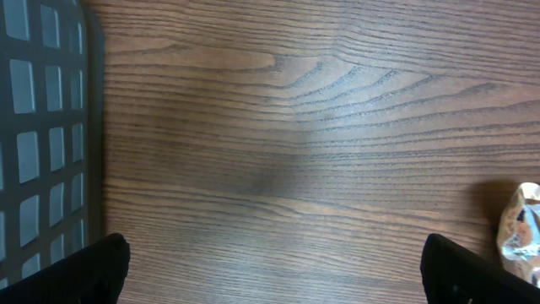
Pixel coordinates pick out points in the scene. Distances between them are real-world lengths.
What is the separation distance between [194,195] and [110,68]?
0.131 meters

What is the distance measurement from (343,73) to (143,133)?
18.2cm

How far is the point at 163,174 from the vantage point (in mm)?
248

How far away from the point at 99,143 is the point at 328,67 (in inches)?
8.18

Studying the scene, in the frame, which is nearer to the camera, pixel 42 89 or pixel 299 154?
pixel 42 89

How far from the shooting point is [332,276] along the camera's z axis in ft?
0.868

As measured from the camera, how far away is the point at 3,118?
12.6cm

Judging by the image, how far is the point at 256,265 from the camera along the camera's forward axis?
26.3cm

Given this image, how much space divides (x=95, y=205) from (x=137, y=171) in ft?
0.144

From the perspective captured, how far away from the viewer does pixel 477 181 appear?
24.7 cm

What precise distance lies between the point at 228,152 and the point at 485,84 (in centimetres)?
22.9

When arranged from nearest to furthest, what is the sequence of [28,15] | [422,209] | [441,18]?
[28,15] → [441,18] → [422,209]

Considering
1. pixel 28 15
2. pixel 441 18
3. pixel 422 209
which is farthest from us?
pixel 422 209

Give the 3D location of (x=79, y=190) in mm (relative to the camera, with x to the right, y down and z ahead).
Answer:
(-141, 28, 199)

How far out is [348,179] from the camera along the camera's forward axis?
248 millimetres

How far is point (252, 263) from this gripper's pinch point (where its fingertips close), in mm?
183

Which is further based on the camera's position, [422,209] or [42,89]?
[422,209]

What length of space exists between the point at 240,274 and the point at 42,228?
16.6 centimetres

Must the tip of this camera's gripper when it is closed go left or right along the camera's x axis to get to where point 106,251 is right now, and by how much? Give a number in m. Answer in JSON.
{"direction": "left", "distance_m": 0.049}

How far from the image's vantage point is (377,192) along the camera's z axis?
0.820 feet

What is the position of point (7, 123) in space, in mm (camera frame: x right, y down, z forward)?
(-125, -14, 128)

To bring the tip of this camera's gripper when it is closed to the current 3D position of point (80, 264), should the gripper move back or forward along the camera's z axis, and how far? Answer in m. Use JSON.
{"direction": "back", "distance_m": 0.023}

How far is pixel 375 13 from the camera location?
0.731 feet

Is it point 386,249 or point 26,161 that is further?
point 386,249

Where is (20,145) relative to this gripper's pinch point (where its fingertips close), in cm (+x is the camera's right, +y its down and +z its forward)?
(-12.6, -3.7, 4.2)

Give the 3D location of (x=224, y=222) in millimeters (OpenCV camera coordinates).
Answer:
(-43, 65, 255)

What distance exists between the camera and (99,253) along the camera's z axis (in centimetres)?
7.9
